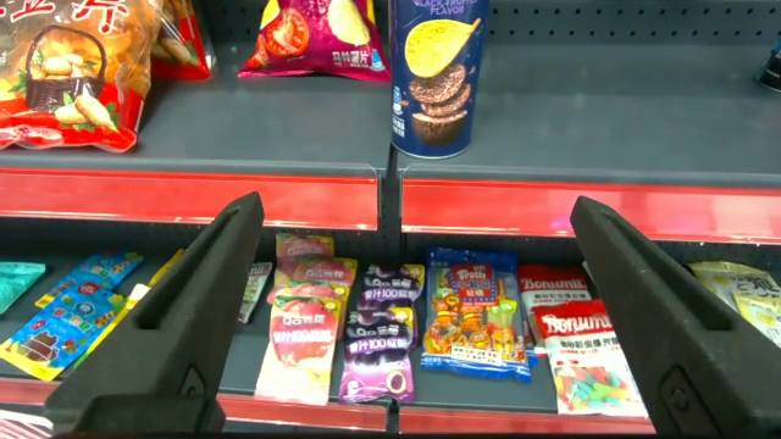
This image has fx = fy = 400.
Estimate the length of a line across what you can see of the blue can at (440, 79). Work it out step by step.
Real size ≈ 5.9 cm
Edges: (393, 79), (477, 79)
Size in pixels = 477 − 393 = 84 px
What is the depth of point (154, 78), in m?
0.443
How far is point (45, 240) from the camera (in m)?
0.801
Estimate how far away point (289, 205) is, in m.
0.299
